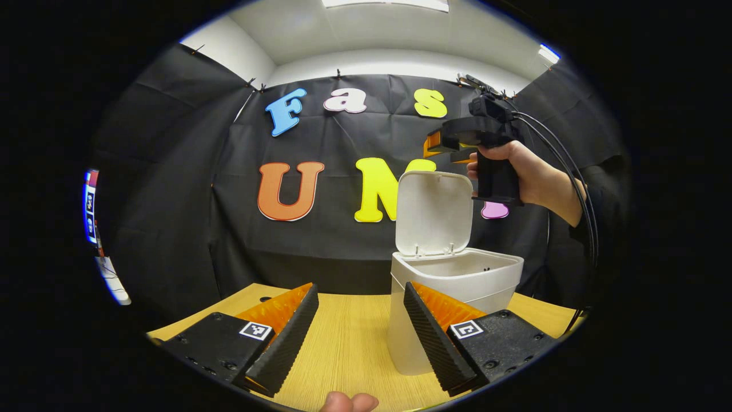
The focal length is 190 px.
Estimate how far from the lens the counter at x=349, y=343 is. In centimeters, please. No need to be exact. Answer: 32 centimeters
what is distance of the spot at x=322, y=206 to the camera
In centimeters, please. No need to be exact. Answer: 68 centimeters
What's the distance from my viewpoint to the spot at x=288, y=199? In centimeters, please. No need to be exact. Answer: 68 centimeters
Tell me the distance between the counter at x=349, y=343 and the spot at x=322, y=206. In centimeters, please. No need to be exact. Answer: 53 centimeters
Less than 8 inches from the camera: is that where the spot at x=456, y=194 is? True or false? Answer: false
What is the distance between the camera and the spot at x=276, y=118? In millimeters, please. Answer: 716 millimeters
